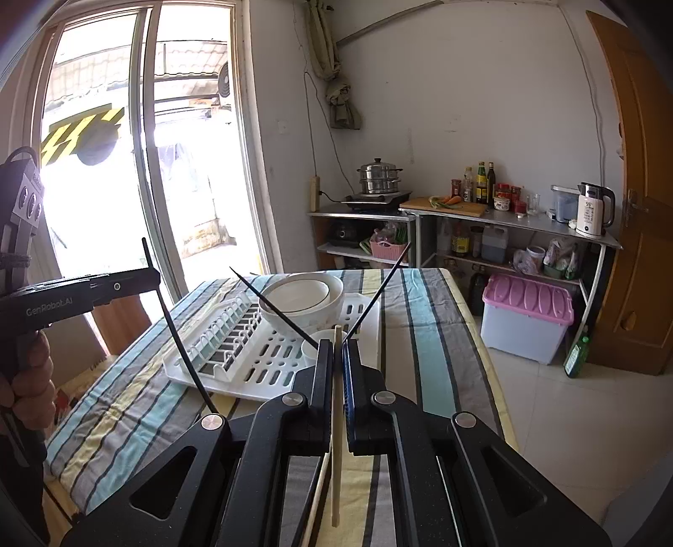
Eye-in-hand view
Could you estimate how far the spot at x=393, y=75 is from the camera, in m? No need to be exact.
1.34 m
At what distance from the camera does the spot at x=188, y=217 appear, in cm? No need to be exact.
274 cm
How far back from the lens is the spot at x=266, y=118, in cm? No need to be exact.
127 cm
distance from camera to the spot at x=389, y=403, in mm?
75 mm
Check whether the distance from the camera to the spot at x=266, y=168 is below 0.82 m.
nope
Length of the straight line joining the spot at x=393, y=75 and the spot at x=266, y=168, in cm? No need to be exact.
111 cm
